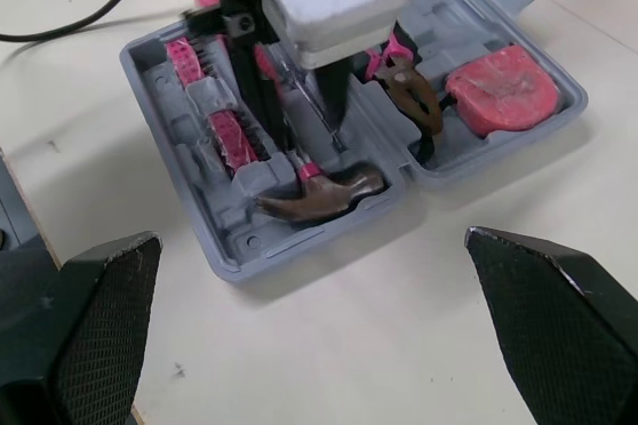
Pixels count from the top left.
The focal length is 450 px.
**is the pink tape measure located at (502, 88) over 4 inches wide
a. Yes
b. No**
b.

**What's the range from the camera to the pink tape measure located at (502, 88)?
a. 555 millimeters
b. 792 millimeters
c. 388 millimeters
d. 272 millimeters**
d.

